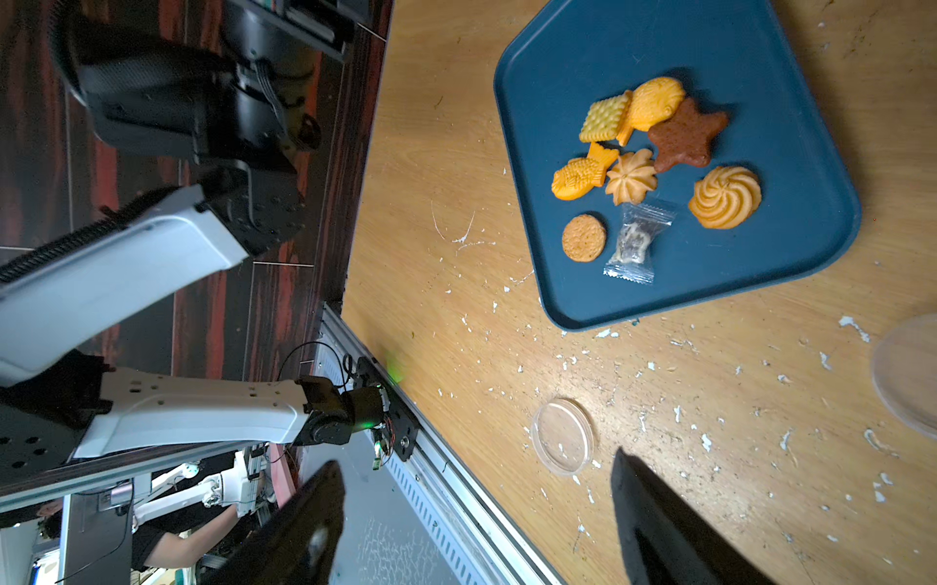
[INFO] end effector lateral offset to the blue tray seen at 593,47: Right: 0.110 m.
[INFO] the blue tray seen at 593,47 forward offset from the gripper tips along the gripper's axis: 0.311 m.
